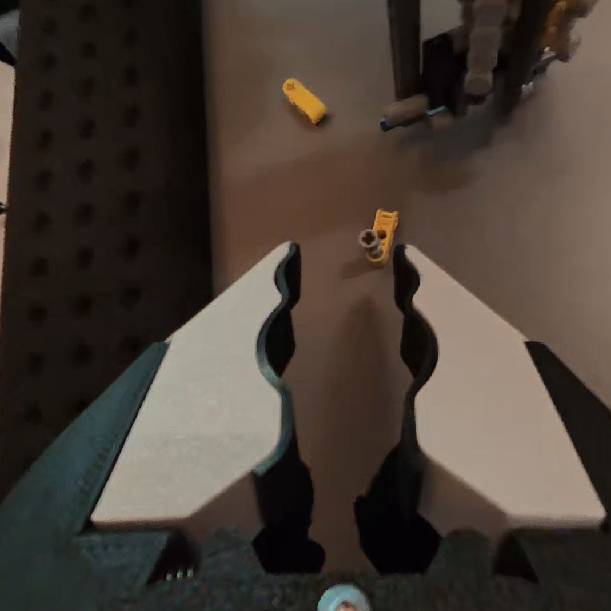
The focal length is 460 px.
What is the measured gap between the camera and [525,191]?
171mm

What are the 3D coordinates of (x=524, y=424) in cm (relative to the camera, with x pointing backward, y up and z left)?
(-7.3, -1.9, -3.7)

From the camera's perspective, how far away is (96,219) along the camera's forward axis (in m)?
0.21

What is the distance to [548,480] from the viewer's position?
0.06 m

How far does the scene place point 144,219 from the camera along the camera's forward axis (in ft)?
0.67

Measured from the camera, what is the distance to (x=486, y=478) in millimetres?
66

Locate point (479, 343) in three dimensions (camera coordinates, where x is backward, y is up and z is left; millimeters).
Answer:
(-90, -8, -36)

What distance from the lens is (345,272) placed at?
0.626 feet

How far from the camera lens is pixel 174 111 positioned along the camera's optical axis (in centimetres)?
21.7

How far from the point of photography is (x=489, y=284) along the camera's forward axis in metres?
0.17

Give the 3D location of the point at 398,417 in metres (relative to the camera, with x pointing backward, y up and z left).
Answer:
(-0.173, -0.042, -0.037)

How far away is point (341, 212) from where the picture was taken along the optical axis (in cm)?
19.6
